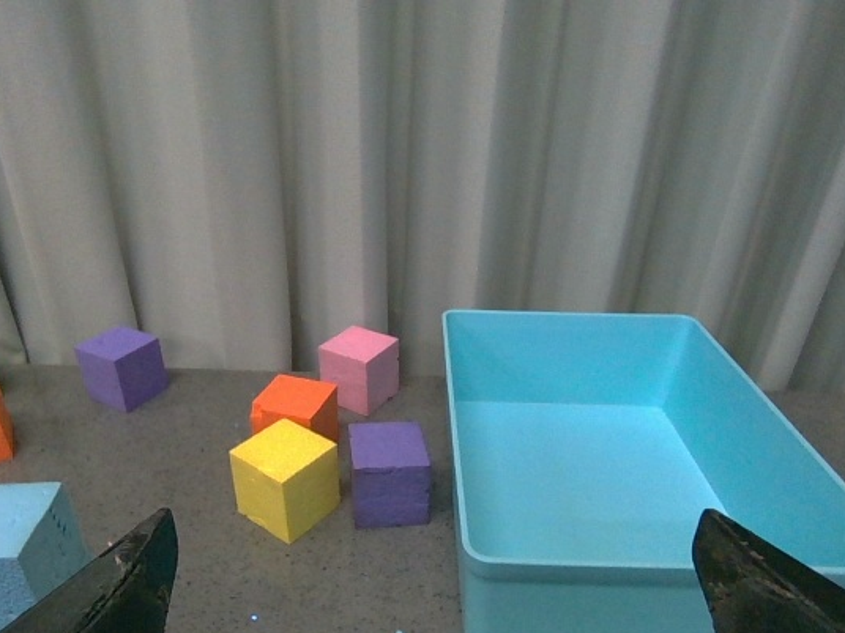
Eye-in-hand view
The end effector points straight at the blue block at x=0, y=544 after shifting 19.8 centimetres left and 16.0 centimetres down.
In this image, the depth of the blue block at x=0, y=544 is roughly 31.8 centimetres.
